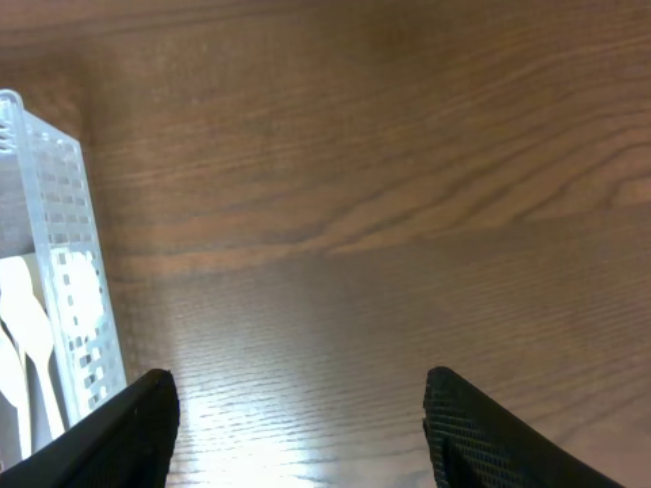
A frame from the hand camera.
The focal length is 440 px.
Laterally, the white spoon at (x=0, y=357) lies away from the gripper tips by 23 cm to the left.
The forward distance from the fingertips along the gripper's axis to the white spoon at (x=0, y=357) is 19 cm.
